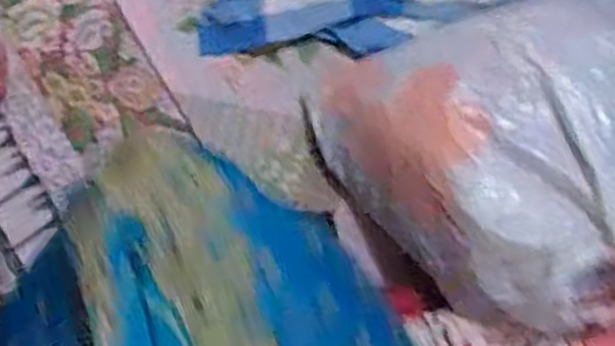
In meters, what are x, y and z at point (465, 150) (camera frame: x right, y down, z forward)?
(0.140, -0.021, 0.766)

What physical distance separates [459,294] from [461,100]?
186mm

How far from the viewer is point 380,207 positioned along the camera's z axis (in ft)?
2.772

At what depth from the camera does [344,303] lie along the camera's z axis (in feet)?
1.423

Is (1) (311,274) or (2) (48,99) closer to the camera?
(1) (311,274)

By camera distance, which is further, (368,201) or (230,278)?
(368,201)

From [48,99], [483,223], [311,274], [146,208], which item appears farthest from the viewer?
[48,99]

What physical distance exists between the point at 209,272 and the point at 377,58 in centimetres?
52.1

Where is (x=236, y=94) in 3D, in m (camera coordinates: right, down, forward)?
(-0.082, -0.089, 0.888)

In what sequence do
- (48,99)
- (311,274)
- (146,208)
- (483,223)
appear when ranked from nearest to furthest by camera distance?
1. (146,208)
2. (311,274)
3. (483,223)
4. (48,99)

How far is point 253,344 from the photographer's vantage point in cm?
38.2

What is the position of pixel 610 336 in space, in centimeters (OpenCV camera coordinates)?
(29.0, 16.1, 85.6)

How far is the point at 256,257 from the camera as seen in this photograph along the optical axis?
40.5cm

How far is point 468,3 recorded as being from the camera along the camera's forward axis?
93.2cm

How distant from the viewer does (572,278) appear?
0.719m

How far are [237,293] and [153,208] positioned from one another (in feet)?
0.201

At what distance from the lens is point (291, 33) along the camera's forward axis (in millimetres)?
891

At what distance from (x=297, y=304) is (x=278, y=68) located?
51.8 centimetres

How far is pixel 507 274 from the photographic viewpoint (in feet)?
2.436

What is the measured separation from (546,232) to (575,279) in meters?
0.044

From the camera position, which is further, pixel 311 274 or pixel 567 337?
pixel 567 337

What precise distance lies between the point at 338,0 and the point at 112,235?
23.43 inches

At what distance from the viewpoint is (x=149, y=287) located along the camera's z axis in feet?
1.173
